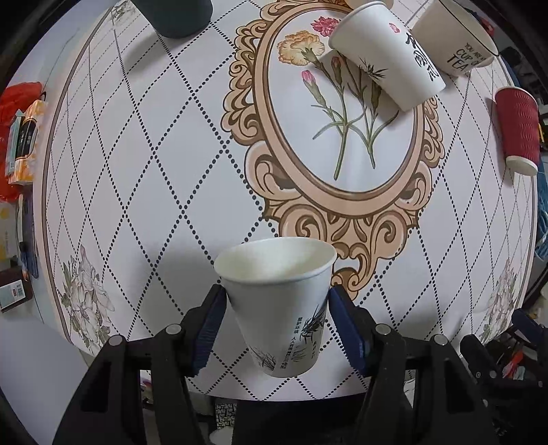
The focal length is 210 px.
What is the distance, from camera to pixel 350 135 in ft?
0.494

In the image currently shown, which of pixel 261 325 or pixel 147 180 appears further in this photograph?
pixel 147 180

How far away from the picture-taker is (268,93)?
147 mm

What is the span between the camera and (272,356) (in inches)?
4.45

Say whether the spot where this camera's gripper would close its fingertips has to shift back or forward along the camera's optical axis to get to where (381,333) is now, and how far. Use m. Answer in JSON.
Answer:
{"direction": "back", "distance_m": 0.063}

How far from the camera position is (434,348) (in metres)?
0.053

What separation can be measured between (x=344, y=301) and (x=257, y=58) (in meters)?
0.202

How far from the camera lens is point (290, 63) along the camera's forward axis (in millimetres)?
142

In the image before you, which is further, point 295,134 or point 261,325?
point 295,134

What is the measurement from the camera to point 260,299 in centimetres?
9.8

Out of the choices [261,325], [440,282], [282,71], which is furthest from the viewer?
[440,282]

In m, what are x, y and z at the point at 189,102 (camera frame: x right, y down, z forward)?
(-0.075, -0.114, 0.149)

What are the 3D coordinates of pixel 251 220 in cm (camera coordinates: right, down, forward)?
(-1.8, -0.9, 16.1)

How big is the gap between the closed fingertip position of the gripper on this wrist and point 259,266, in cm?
2.2

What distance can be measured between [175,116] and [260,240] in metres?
0.134

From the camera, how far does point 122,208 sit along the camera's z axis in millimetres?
162

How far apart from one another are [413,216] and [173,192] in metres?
0.208

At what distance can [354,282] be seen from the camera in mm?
166

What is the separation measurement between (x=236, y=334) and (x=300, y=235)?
108 millimetres

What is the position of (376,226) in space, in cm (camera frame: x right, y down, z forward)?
(8.3, -0.5, 16.0)

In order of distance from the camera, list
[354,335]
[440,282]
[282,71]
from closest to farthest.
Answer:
[354,335] < [282,71] < [440,282]

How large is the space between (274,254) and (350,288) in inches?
2.90

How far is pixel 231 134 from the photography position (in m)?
0.153

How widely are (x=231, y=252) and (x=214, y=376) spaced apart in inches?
5.95

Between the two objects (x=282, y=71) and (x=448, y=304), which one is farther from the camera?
(x=448, y=304)

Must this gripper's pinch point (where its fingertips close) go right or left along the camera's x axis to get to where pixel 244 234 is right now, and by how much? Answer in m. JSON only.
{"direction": "left", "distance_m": 0.024}

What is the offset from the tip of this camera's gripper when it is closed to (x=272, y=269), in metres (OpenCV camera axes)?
(-0.002, -0.008, 0.016)
